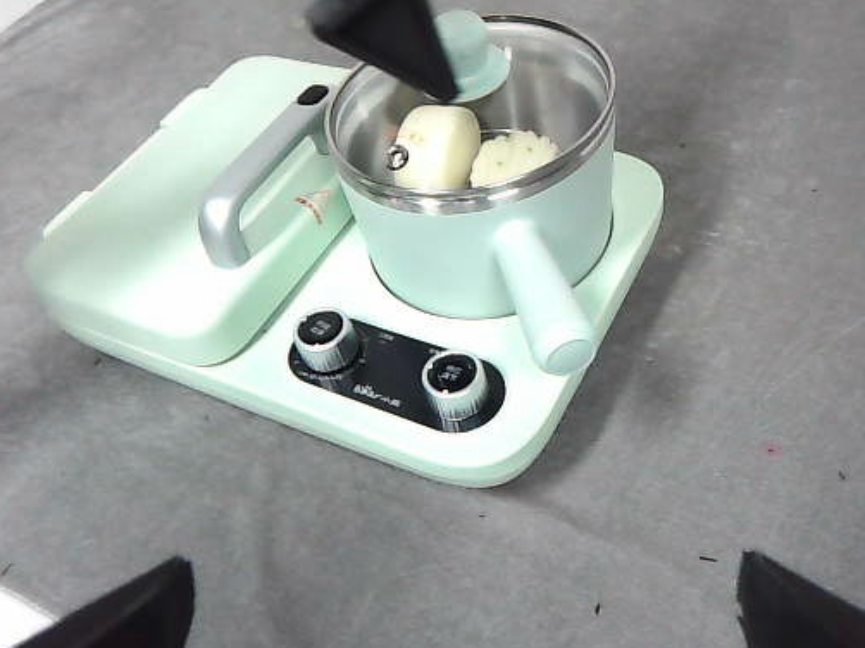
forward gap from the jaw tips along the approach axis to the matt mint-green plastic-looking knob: 31.9 cm
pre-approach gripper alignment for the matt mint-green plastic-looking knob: Right by 0.7 cm, up by 8.5 cm
